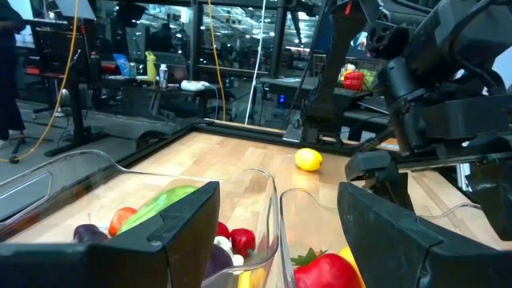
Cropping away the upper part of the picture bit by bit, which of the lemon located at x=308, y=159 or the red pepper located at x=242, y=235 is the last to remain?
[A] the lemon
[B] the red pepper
B
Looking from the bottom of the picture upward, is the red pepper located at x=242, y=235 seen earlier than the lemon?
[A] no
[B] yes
B
